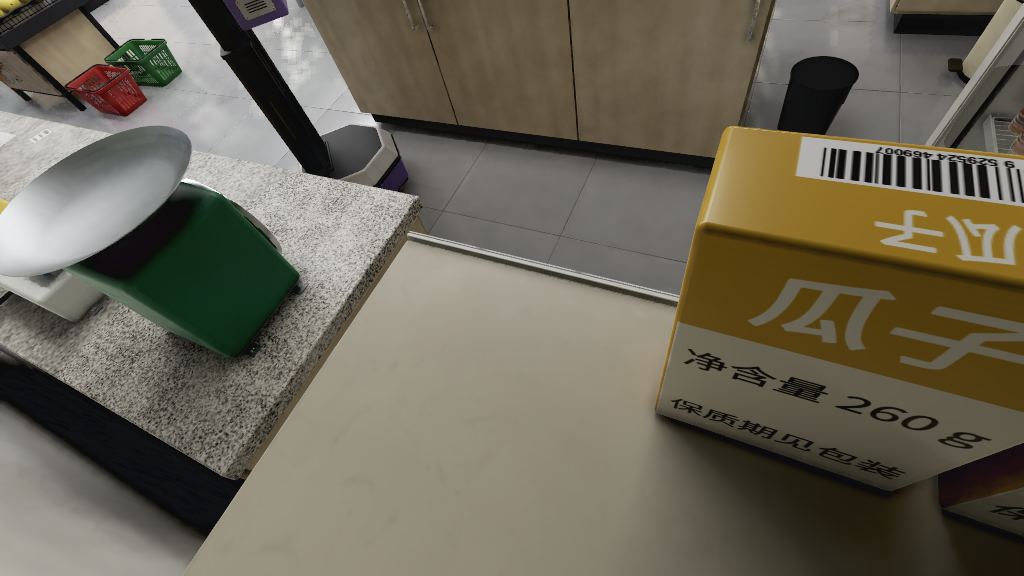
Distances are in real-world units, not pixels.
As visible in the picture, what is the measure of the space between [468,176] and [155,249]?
5.649 ft

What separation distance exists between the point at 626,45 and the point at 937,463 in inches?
70.14

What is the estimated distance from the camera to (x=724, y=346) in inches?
7.10

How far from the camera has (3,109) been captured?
3.84m

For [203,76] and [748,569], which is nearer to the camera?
[748,569]

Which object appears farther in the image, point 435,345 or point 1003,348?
point 435,345

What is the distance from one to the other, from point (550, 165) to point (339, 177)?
0.99 meters

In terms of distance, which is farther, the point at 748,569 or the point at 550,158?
the point at 550,158

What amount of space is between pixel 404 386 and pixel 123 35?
596.4 cm

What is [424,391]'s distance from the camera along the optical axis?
30.8cm

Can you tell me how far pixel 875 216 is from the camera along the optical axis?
0.12 m

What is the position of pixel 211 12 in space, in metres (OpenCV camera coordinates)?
(-1.016, -0.931, 1.521)

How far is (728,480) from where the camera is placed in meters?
0.24

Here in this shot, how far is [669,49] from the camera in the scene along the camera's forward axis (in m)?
1.61

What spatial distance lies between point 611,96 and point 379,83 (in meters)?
1.23

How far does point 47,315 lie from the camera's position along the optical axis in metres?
0.98

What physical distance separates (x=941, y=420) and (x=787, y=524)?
0.330 feet

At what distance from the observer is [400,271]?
0.37 metres

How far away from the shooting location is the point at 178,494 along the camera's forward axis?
1.09m

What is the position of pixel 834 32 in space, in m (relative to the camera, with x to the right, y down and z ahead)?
(1.708, -1.353, 2.383)

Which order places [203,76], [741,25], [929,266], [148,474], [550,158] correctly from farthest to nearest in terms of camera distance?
[203,76] > [550,158] > [741,25] > [148,474] > [929,266]

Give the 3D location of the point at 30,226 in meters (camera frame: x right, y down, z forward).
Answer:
(-0.712, -0.091, 0.665)

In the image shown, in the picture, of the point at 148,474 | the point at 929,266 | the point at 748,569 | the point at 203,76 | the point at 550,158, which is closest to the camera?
the point at 929,266
